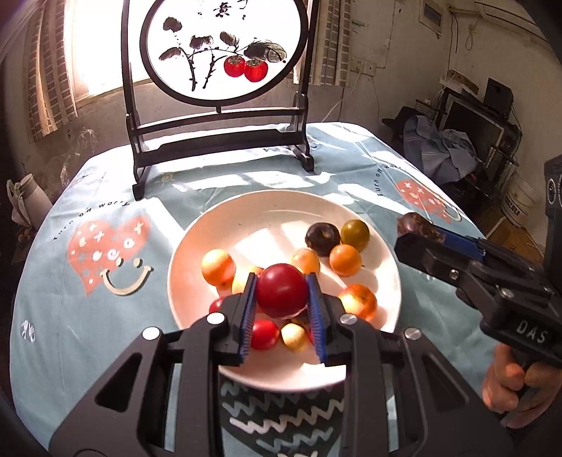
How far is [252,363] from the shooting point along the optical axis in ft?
0.542

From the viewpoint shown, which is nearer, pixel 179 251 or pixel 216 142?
pixel 179 251

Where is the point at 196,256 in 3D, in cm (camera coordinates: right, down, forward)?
(-10.0, 3.9, 23.9)

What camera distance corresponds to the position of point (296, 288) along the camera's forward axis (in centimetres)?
10.7

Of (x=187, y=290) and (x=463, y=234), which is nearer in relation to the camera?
(x=187, y=290)

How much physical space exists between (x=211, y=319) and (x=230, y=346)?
1.4 centimetres

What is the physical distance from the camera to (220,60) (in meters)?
0.293

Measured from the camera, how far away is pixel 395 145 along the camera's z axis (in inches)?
42.44

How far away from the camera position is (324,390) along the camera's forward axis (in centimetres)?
15.9

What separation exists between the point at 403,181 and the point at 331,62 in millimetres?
695

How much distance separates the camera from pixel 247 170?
40.4 cm

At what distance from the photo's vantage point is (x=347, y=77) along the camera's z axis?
80.2 cm

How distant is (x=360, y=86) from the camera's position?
982mm

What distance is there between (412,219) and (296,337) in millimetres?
137

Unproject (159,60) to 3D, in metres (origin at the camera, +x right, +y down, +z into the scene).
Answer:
(-0.224, -0.298, 0.265)

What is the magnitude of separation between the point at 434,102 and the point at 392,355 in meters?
1.712

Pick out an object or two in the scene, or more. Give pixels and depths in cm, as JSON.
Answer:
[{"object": "white plate", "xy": [379, 243], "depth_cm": 25.8}, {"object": "red round fruit", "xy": [282, 290], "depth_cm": 10.6}, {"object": "dark brown round fruit", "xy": [415, 224], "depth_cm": 11.1}, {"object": "tablecloth", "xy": [105, 197], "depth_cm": 32.0}, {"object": "round painted screen", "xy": [225, 49], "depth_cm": 27.9}]

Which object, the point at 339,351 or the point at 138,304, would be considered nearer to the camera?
the point at 339,351
